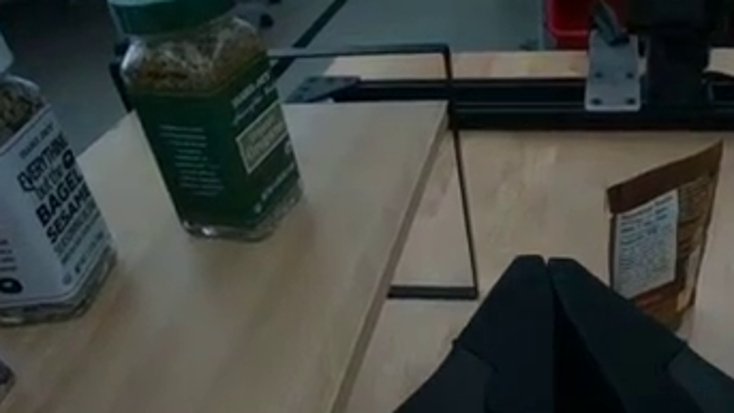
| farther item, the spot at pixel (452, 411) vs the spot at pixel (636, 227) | The spot at pixel (636, 227) |
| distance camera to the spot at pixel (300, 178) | 332 mm |
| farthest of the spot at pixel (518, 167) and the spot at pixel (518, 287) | The spot at pixel (518, 167) |
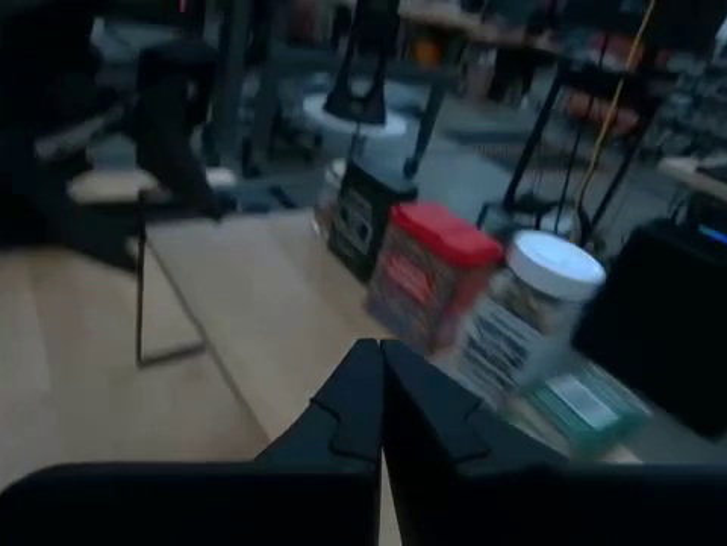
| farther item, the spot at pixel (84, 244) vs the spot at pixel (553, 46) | The spot at pixel (553, 46) |
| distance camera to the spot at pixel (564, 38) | 2502 mm |
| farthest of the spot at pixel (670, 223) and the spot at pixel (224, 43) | The spot at pixel (224, 43) |
